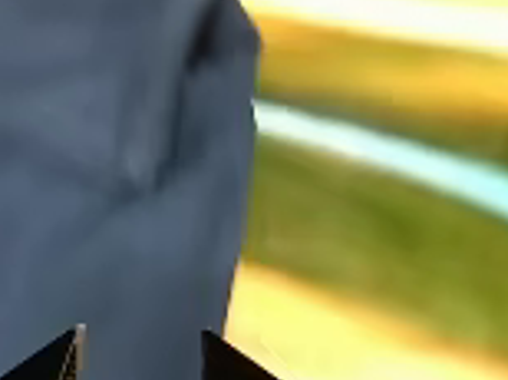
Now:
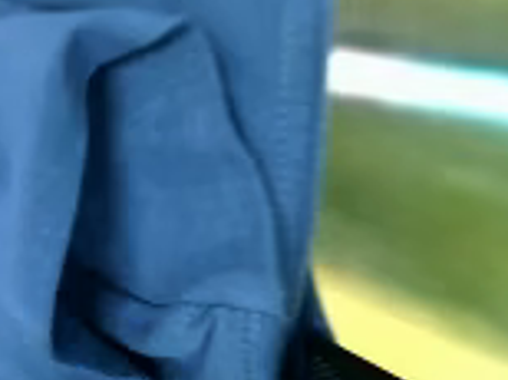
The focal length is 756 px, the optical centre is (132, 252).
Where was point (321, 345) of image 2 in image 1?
on the gripper
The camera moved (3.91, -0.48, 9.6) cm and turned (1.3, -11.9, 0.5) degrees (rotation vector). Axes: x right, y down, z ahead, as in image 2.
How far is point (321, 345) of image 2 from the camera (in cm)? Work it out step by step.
Match in image 1: it moves with the camera, so can't triangulate
Depth ≈ 18.8 cm
